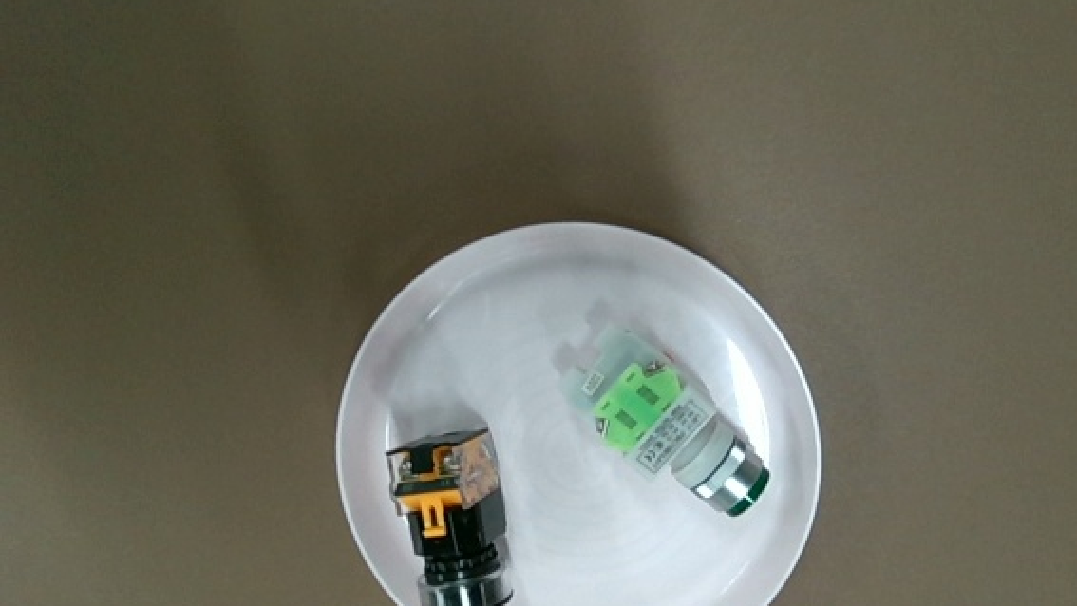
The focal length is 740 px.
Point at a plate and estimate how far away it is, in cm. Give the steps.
Position in the image: (635, 578)
Edges: (337, 454), (819, 454)
Apparent span = 819 - 337 = 482 px
Actual span ≈ 18.3 cm
Distance from the camera = focal length * actual span / apparent span = 740 * 18.3 / 482 = 28.1 cm
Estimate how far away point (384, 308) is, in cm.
28.9
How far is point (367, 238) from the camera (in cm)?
28.4
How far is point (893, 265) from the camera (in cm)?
27.6
